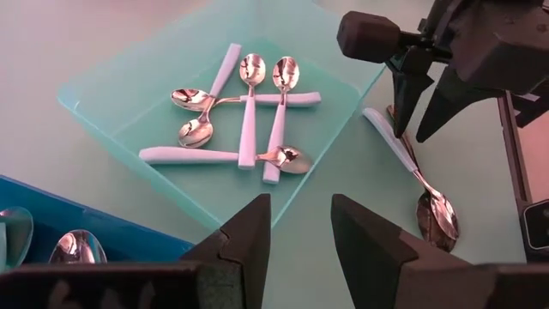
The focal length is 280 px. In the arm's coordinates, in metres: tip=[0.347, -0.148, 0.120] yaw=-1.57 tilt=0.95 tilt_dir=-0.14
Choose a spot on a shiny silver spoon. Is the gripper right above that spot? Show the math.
Shiny silver spoon: at (79, 249)
Going straight down, the gripper lands at: (260, 271)
Offset right in the picture ≈ -0.121 m
Offset up in the picture ≈ 0.005 m
Picture right, in the arm's axes = (cos(yaw), sin(yaw)) = (cos(-1.57), sin(-1.57)) = (0.001, -1.000)
Picture up, in the arm's axes = (-sin(yaw), cos(yaw)) = (1.000, 0.001)
Move = offset right · picture right + offset up · picture up = -0.121 · (0.001, -1.000) + 0.005 · (1.000, 0.001) = (0.005, 0.121) m
Target = tip + move = (0.347, -0.148) + (0.005, 0.121) = (0.352, -0.027) m
Distance to move = √(0.005² + 0.121²) = 0.121 m
Lined up (within 0.02 m)? 0.121 ≥ 0.02, so no
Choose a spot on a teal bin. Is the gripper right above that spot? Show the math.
Teal bin: at (115, 98)
Going straight down, the gripper lands at: (260, 271)
Offset right in the picture ≈ -0.152 m
Offset up in the picture ≈ 0.159 m
Picture right, in the arm's axes = (cos(yaw), sin(yaw)) = (cos(-1.57), sin(-1.57)) = (0.001, -1.000)
Picture up, in the arm's axes = (-sin(yaw), cos(yaw)) = (1.000, 0.001)
Move = offset right · picture right + offset up · picture up = -0.152 · (0.001, -1.000) + 0.159 · (1.000, 0.001) = (0.159, 0.152) m
Target = tip + move = (0.347, -0.148) + (0.159, 0.152) = (0.506, 0.004) m
Distance to move = √(0.159² + 0.152²) = 0.220 m
Lined up (within 0.02 m)? 0.220 ≥ 0.02, so no
